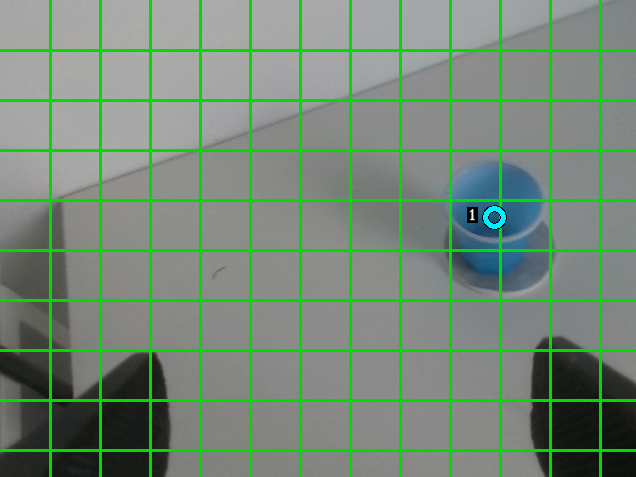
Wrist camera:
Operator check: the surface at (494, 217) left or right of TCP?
Right
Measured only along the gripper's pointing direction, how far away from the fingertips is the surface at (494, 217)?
364 mm
